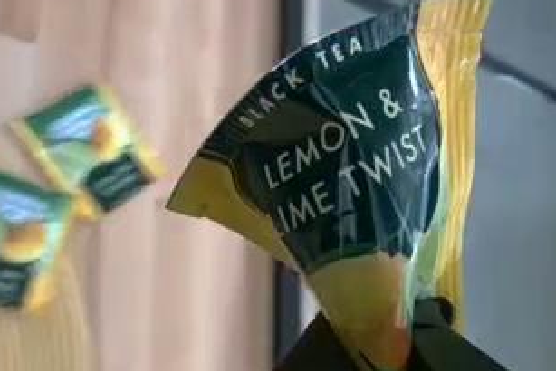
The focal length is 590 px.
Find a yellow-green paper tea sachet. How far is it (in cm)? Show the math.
Position in the image: (98, 160)
Edge pixels: (56, 101), (124, 200)
Apparent size = √((124 − 56)² + (200 − 101)²) = 120 px
Actual size ≈ 7.4 cm
Depth = focal length × actual size ÷ apparent size = 590 × 7.4 ÷ 120 = 36.4 cm
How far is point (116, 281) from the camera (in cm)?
38.3
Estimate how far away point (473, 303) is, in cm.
200.0
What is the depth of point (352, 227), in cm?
8.3
